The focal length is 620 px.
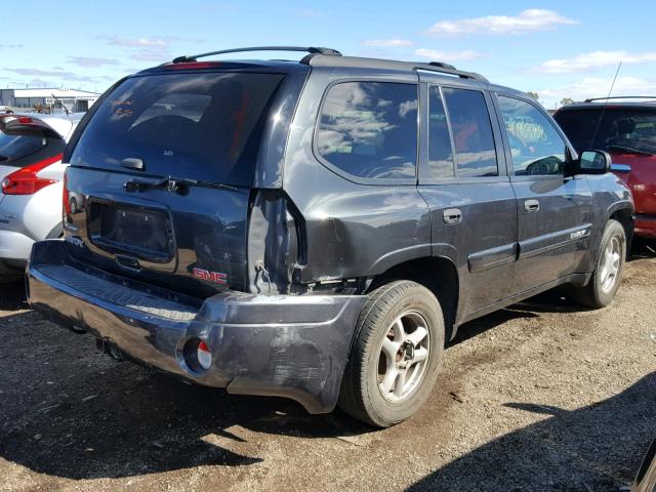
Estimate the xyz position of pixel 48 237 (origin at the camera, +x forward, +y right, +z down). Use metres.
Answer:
(5.08, -2.28, -0.07)

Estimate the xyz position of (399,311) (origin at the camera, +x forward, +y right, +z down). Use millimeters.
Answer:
(3217, 369, 337)

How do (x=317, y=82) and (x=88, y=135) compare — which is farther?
(x=88, y=135)

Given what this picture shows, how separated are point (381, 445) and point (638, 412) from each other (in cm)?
158

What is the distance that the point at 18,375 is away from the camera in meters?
4.04

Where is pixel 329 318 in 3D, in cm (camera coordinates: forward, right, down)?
(288, 1, 33)

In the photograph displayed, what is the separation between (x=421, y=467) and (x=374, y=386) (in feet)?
1.47

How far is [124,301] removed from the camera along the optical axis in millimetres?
3004

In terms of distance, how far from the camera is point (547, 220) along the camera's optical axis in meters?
4.50

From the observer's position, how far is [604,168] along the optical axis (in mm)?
4898

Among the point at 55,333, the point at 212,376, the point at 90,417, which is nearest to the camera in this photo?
the point at 212,376

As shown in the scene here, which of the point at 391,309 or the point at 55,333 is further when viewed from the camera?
the point at 55,333

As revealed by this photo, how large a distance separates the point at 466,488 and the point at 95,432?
195 centimetres

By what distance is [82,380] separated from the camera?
397 centimetres

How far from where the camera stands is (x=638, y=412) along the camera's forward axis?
3.65 metres

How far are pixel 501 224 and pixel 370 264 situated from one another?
1.33 m

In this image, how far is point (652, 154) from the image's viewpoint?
6.99 metres

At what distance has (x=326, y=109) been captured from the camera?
3018mm

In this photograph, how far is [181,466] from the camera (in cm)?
302

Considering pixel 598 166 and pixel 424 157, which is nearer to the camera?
pixel 424 157

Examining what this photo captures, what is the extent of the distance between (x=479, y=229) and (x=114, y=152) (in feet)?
7.06

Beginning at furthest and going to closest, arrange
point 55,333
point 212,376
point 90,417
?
point 55,333
point 90,417
point 212,376

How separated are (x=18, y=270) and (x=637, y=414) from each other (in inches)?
185
